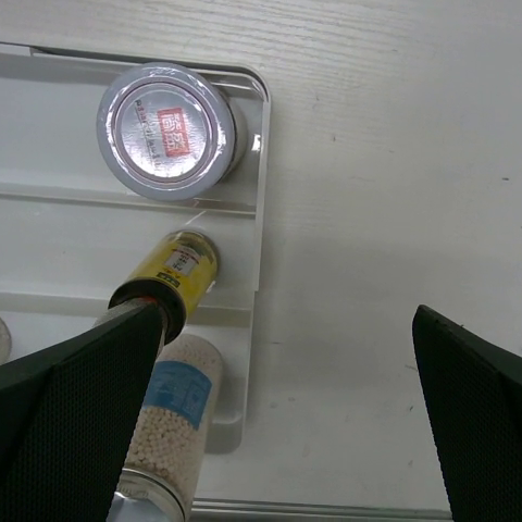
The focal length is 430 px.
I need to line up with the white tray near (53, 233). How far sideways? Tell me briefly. About 0.170 metres left.
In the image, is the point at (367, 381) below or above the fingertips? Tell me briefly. In the image, the point at (367, 381) is below the fingertips.
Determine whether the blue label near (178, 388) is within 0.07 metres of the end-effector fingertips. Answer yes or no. no
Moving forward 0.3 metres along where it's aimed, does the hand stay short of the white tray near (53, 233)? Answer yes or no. no
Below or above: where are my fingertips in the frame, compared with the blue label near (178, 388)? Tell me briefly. The fingertips appear above the blue label near (178, 388) in the frame.
